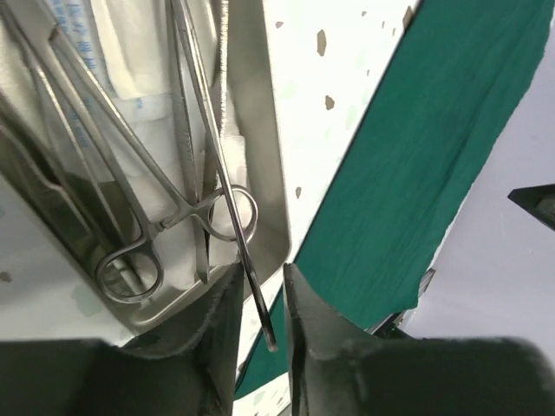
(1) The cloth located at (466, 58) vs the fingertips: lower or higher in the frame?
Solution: higher
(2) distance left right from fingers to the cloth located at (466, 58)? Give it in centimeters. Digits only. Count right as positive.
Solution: 20.1
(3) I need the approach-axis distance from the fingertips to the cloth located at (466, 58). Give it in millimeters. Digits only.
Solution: 267
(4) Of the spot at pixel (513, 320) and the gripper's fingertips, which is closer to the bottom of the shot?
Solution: the spot at pixel (513, 320)
